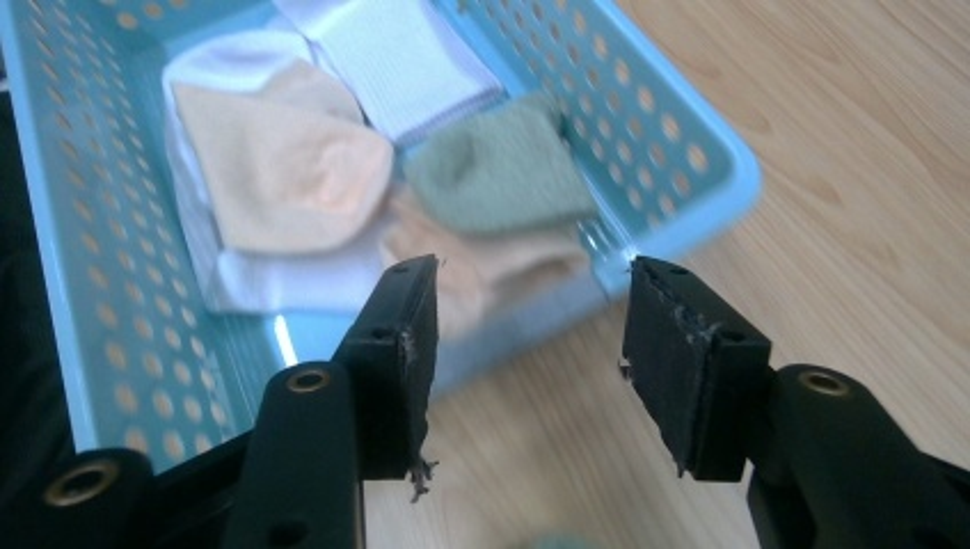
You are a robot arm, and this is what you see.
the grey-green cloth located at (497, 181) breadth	3 inches
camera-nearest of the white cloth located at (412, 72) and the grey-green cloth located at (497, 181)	the grey-green cloth
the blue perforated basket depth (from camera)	7 inches
